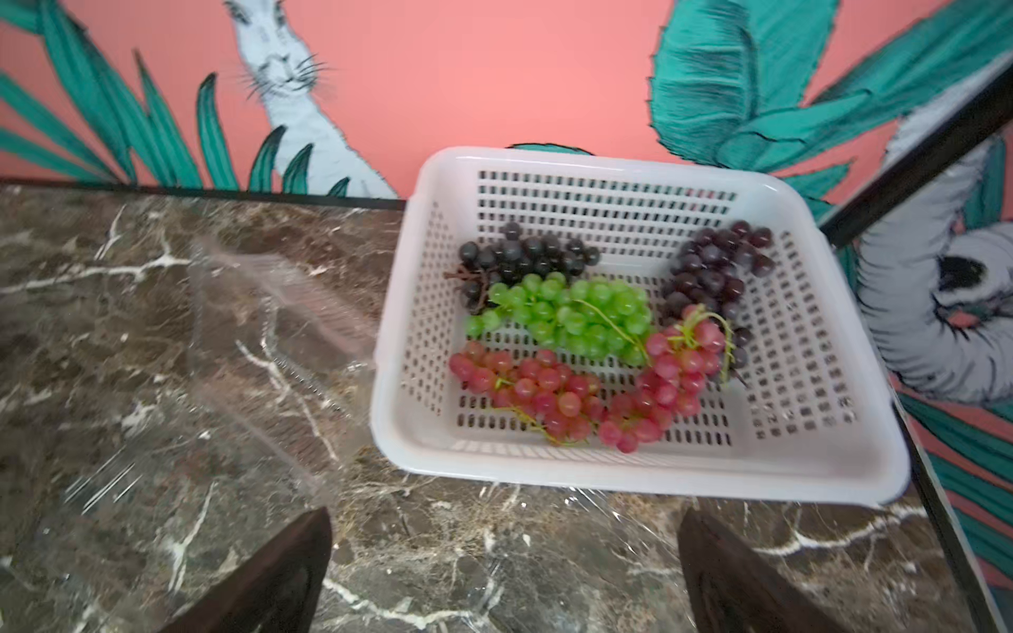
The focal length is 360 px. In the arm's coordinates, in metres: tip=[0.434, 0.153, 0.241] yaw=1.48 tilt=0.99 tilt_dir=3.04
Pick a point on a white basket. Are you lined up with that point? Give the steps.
White basket: pixel (796, 436)
Spot straight below the gripper: (496, 542)
Gap right in the image ≈ 0.242 m
Gap up in the image ≈ 0.072 m
Image right, in the arm's axes = (cos(yaw), sin(yaw)) = (cos(1.48), sin(1.48)) = (0.091, 0.996)
Image up, in the arm's axes = (-sin(yaw), cos(yaw)) = (-0.996, 0.091)
Move = gap right × image right + gap up × image up = 0.242 × (0.091, 0.996) + 0.072 × (-0.996, 0.091) = (-0.050, 0.248) m
New position = tip + move = (0.434, 0.153) + (-0.050, 0.248) = (0.384, 0.401) m
Length of the move = √((-0.050)² + 0.248²) = 0.253 m
Lined up (within 0.02 m)? 0.253 ≥ 0.02, so no
